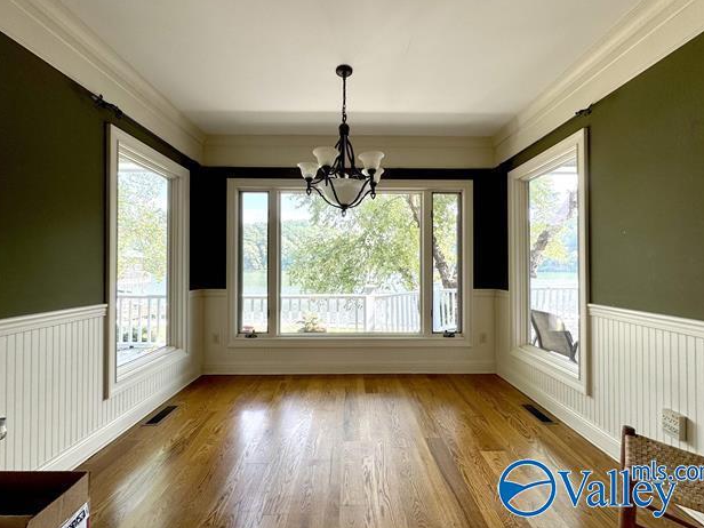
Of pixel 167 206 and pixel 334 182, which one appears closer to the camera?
pixel 334 182

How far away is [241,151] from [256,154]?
182 mm

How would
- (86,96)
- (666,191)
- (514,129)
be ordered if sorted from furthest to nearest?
(514,129), (86,96), (666,191)

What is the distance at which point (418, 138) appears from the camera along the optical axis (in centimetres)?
426

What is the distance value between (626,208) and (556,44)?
3.98ft

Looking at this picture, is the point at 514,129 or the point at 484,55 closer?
the point at 484,55

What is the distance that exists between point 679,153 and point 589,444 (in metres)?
2.01

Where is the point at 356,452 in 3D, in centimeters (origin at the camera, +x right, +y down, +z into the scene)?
(3, 129, 247)

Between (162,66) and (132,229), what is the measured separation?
64.3 inches

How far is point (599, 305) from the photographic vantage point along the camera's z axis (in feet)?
8.51

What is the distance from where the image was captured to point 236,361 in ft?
14.0

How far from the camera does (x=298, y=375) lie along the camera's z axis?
4203mm

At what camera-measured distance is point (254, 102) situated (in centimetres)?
337

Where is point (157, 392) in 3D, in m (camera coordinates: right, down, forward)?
(-1.80, 1.19, 3.35)

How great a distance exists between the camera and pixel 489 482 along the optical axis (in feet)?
6.98

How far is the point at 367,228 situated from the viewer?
4448 mm

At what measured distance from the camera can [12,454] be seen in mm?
1893

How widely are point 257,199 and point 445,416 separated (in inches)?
123

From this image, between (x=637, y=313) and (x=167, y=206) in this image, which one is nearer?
(x=637, y=313)

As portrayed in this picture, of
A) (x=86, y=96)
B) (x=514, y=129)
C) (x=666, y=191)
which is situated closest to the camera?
(x=666, y=191)

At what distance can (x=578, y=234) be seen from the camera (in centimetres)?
282

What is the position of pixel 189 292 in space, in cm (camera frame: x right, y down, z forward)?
(-179, 31, 398)

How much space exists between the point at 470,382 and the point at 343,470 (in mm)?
2170
